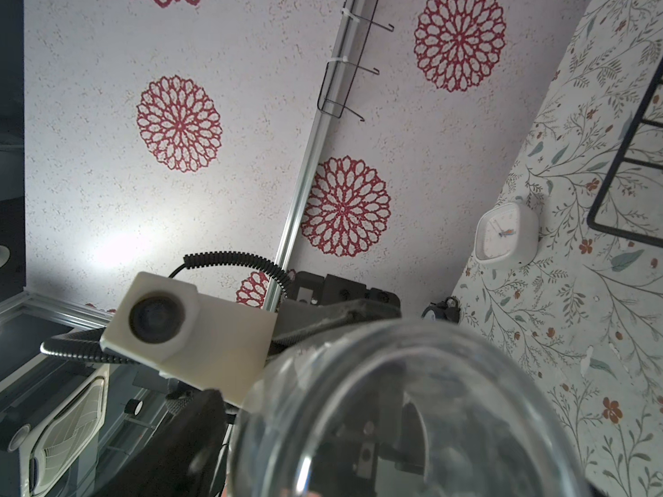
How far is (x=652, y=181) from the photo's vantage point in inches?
11.31

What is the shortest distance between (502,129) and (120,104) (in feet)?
2.498

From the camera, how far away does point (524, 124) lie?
0.565 m

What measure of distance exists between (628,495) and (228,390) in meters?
0.335

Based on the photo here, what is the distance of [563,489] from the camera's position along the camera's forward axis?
0.190 feet

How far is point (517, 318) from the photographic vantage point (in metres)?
0.421

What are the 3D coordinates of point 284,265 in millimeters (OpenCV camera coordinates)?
(-104, 33, 684)

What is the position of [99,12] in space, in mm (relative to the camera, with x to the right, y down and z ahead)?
(-425, -405, 562)

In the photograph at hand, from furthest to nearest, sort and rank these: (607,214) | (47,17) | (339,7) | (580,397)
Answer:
(47,17), (339,7), (607,214), (580,397)

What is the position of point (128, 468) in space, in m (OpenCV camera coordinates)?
(-0.043, 0.043, 0.067)

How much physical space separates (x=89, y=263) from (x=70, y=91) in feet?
1.141

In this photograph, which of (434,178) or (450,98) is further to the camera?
(434,178)

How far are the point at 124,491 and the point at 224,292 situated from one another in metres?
0.713

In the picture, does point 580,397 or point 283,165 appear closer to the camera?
point 580,397

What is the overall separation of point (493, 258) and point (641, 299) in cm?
19.1

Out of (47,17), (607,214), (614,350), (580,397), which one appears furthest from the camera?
(47,17)

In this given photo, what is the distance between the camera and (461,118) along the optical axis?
57.1 cm

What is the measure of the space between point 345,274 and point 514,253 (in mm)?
368

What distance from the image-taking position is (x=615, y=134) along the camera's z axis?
0.341 metres

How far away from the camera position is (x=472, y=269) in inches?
22.66

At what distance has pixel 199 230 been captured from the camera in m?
0.691

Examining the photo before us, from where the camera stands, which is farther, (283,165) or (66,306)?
(66,306)

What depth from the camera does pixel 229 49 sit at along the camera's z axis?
0.568 metres
